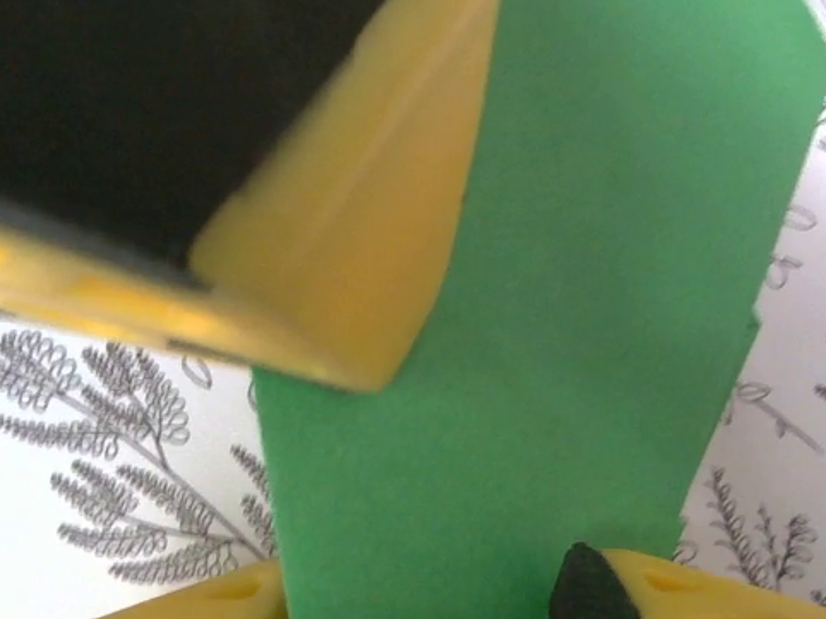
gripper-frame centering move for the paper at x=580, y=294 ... right by 2.1 cm, up by 3.1 cm
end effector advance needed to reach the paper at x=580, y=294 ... 3.1 cm
